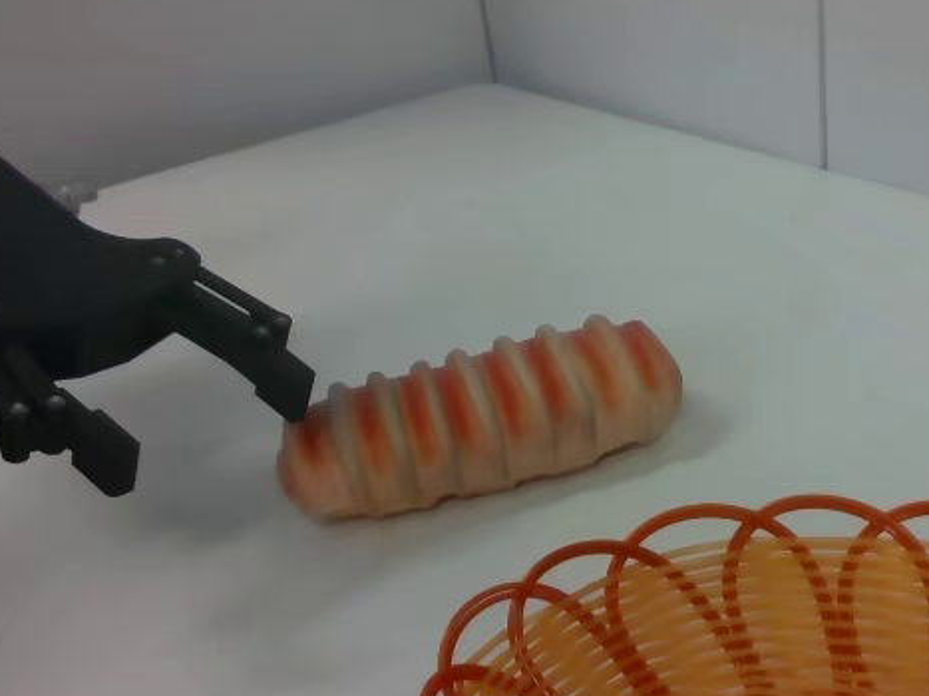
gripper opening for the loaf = 5.4 centimetres
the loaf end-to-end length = 14.4 centimetres
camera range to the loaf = 41.9 centimetres
